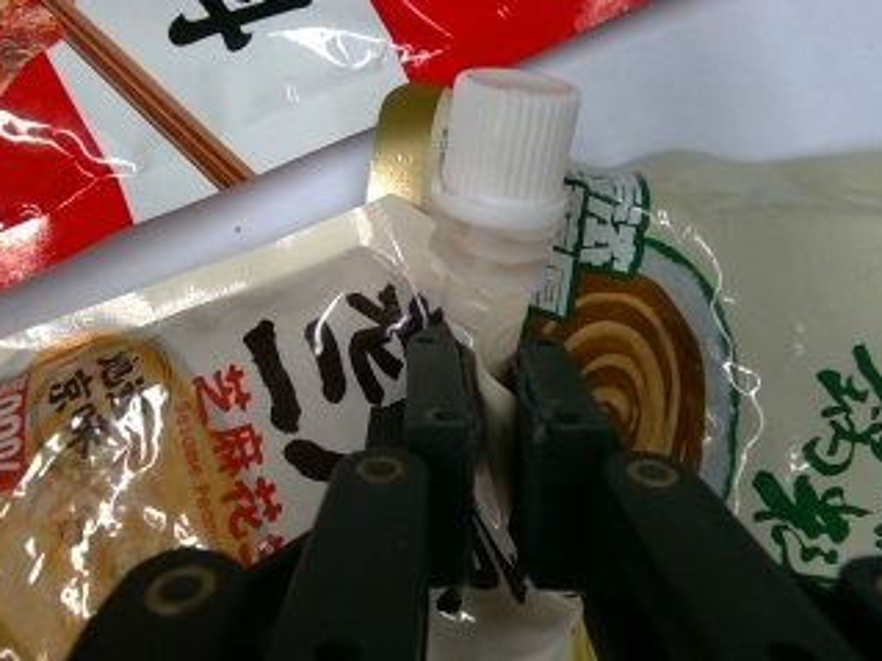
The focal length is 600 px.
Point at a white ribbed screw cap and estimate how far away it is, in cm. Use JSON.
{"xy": [515, 106], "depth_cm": 7.6}
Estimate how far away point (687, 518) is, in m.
0.061
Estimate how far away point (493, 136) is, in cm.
7.8
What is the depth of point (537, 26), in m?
0.118
